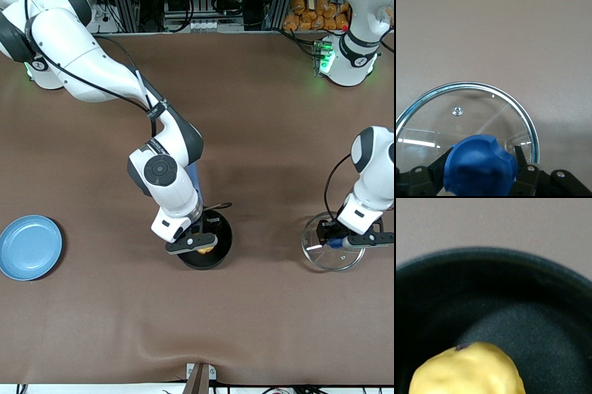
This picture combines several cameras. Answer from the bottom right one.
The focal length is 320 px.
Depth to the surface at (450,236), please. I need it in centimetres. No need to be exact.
23 centimetres.

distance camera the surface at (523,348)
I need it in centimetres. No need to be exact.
20 centimetres.

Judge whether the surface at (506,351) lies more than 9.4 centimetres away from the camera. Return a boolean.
True

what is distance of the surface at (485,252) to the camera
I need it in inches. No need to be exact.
5 inches.

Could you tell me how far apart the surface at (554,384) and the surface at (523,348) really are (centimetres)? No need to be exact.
3 centimetres.

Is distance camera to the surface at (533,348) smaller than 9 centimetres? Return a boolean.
False

